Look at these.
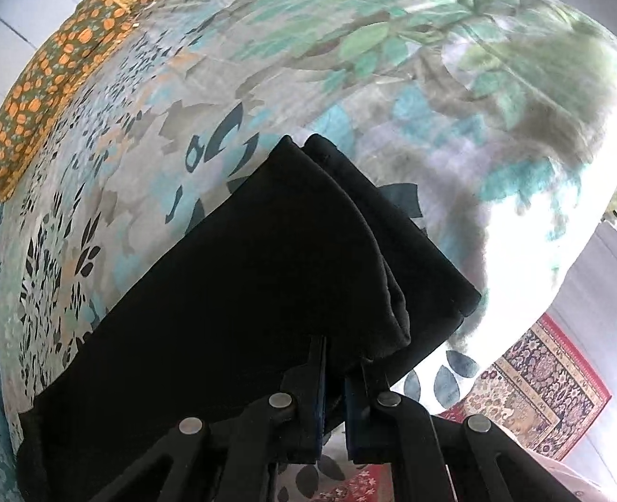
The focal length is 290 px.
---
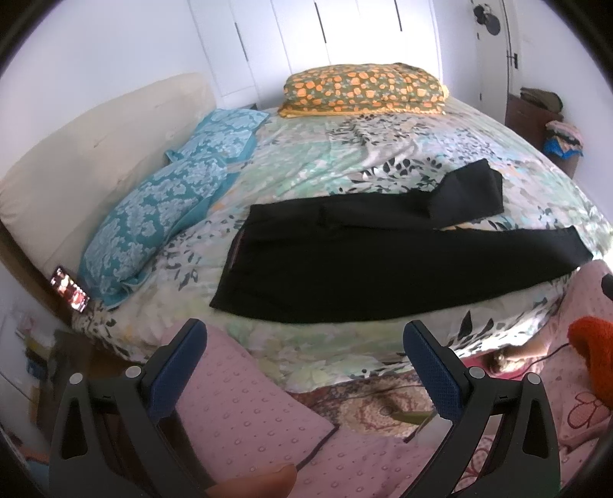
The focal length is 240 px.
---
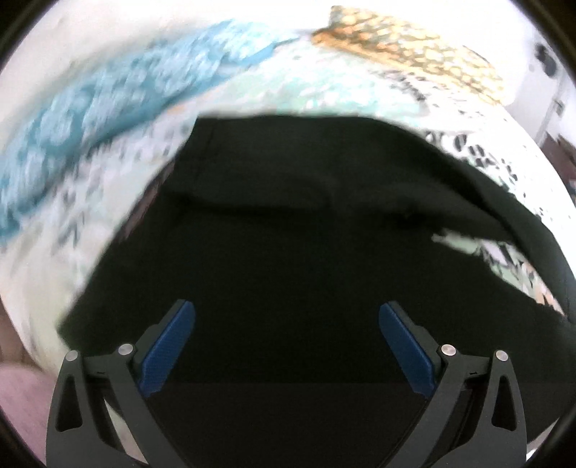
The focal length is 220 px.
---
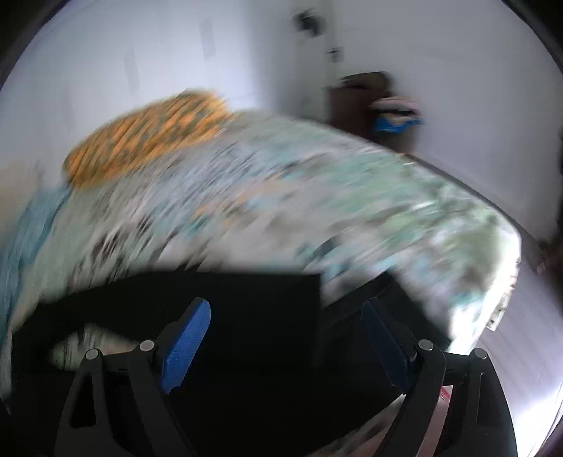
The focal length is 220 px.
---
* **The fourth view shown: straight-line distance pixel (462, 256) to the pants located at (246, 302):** 335 mm
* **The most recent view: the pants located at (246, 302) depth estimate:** 271 mm
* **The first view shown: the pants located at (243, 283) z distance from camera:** 138 mm
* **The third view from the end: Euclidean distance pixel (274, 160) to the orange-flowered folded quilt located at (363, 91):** 660 mm
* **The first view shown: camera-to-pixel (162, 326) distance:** 149 mm
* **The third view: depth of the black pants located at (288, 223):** 174 mm
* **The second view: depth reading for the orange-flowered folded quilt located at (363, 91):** 1002 mm
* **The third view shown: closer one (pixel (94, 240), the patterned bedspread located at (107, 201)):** pixel (94, 240)
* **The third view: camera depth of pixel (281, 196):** 183 mm
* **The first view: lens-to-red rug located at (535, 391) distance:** 392 mm
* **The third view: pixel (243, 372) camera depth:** 115 mm
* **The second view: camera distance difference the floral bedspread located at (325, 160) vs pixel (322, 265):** 348 mm
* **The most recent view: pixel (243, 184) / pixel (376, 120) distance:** 1488 mm
